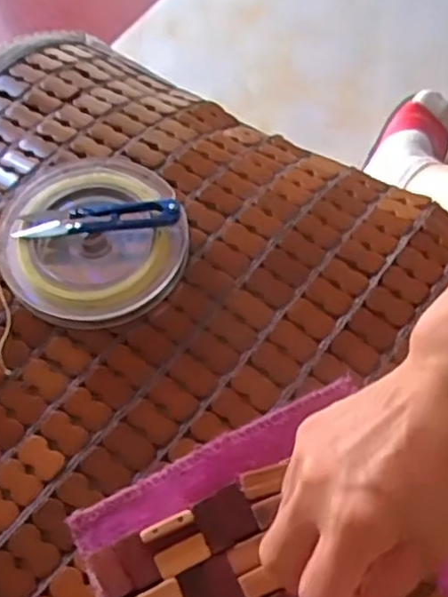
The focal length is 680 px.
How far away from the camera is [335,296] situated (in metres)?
0.414

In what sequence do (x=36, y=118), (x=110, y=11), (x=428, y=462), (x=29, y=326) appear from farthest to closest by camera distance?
(x=110, y=11)
(x=36, y=118)
(x=29, y=326)
(x=428, y=462)

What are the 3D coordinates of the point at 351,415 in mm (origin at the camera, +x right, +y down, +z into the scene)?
(56, 52, 298)

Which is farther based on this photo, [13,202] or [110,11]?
[110,11]

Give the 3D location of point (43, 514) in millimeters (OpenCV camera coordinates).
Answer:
(-97, 115, 352)

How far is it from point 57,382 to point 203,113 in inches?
9.59

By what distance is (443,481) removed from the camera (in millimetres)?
263

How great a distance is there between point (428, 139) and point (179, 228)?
0.509 metres

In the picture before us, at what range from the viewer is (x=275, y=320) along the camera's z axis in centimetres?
40.6

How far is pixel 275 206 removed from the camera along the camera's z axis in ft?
1.468

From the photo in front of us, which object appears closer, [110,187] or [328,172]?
[110,187]

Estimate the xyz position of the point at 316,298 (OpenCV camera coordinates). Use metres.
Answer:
(0.056, 0.000, 0.414)

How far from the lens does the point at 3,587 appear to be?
13.03 inches

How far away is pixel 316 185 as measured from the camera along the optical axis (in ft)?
1.531

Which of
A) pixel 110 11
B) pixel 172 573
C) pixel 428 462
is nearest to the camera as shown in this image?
pixel 428 462

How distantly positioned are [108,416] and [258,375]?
89 millimetres

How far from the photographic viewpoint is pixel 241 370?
0.391 m

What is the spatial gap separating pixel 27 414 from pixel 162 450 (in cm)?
8.1

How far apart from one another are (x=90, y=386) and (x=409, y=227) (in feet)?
0.743

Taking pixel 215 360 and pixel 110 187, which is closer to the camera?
pixel 215 360

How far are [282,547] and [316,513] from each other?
27 millimetres

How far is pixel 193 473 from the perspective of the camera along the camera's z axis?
35.9 centimetres

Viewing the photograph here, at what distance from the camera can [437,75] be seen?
3.323 ft
